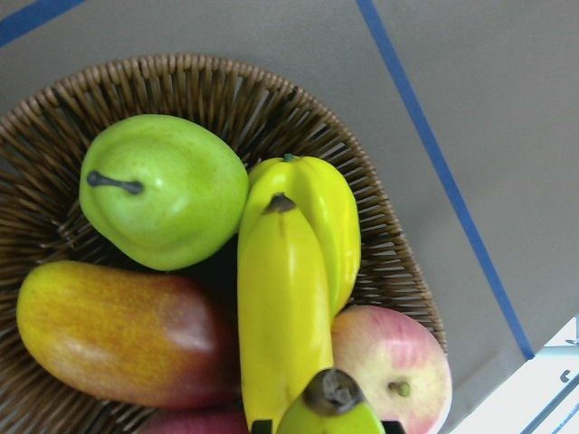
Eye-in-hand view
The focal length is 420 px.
the green pear @ column 164, row 189_width (centimeters): 6.9
